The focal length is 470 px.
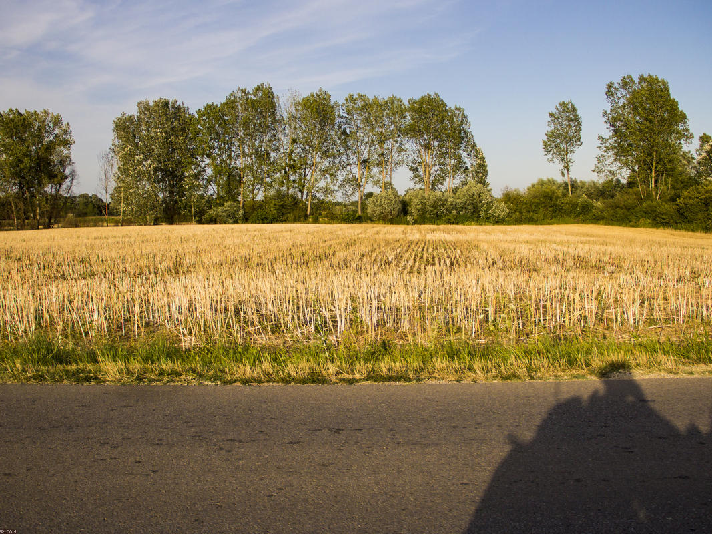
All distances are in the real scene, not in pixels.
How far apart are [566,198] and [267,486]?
2743 inches

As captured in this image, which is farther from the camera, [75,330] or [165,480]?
[75,330]

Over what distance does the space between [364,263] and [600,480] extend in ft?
46.3

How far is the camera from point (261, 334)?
777 centimetres

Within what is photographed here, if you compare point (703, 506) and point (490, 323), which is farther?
point (490, 323)

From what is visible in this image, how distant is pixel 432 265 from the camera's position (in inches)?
668

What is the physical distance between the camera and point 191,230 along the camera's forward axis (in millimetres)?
43056

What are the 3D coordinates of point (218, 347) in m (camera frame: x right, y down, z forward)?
(-1.94, 1.13, 6.58)

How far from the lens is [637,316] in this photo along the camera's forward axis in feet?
26.4

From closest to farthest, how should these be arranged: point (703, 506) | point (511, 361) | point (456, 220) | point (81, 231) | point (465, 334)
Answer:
1. point (703, 506)
2. point (511, 361)
3. point (465, 334)
4. point (81, 231)
5. point (456, 220)

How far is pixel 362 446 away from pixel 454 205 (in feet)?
208

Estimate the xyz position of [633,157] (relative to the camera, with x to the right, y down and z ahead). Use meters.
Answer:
(35.04, -13.85, 58.72)

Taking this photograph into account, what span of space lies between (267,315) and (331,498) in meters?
6.24

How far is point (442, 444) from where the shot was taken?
359cm

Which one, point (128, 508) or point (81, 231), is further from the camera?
point (81, 231)

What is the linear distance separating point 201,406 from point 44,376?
2.38 m

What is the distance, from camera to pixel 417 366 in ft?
18.5

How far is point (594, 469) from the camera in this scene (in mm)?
3174

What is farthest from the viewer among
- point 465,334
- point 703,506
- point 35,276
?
point 35,276

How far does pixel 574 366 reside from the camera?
219 inches

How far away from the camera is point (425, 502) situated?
9.36 feet

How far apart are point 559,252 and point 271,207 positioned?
50.1 metres

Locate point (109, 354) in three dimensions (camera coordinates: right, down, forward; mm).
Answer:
(-3280, 1170, 6223)
